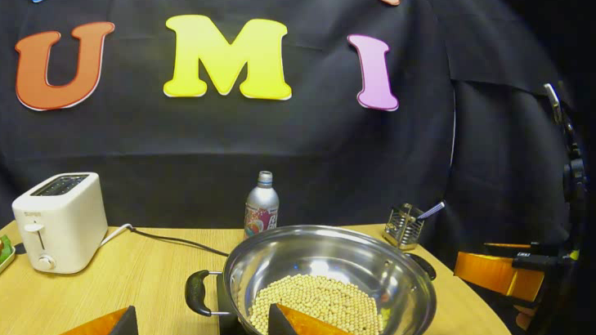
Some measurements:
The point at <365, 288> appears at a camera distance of 35.4 centimetres.
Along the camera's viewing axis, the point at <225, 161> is 67.4 centimetres out.
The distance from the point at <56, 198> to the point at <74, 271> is 15.4 centimetres.
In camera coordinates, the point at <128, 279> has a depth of 32.7 centimetres.
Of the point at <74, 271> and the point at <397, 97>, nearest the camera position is the point at <74, 271>.
